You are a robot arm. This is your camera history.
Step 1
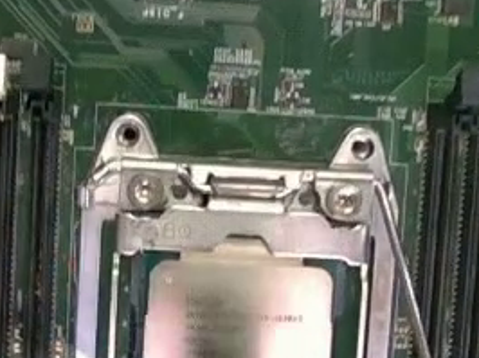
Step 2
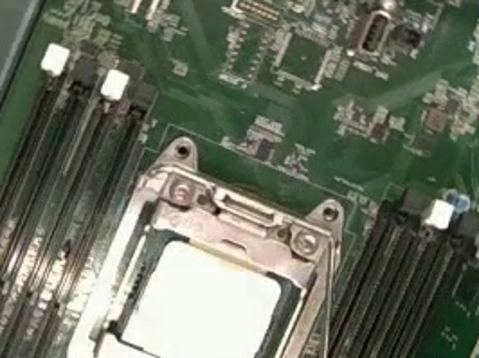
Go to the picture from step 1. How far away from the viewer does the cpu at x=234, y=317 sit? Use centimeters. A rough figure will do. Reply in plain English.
Looks like 17 cm.
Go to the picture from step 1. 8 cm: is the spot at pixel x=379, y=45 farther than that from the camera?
yep
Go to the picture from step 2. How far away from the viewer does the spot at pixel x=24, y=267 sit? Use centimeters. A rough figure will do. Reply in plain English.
Roughly 25 cm from the viewpoint.
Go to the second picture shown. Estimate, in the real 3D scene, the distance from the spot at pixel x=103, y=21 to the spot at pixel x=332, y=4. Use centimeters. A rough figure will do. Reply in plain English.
It's about 8 cm.
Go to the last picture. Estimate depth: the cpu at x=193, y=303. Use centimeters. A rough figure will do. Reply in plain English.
About 25 cm.
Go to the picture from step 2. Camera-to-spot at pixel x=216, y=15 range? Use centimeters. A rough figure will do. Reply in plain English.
Depth: 24 cm.
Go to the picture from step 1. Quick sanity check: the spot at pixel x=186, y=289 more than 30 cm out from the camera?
nope
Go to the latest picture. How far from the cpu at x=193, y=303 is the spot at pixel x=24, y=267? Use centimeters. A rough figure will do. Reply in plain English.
It's about 6 cm.
